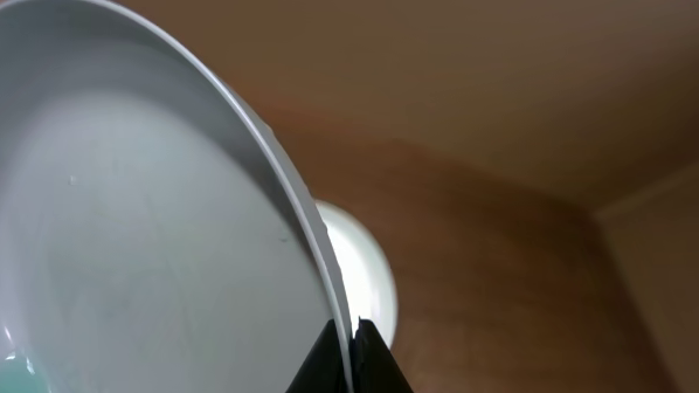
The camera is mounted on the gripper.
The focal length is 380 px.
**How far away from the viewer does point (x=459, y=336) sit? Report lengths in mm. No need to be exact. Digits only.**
451

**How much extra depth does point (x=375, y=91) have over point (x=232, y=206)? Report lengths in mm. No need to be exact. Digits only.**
402

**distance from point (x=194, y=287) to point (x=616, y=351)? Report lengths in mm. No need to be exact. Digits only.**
706

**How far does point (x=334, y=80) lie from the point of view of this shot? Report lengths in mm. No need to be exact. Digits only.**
494

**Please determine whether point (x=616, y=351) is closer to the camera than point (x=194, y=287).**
nope

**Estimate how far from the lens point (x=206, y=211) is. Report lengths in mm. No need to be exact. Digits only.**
117

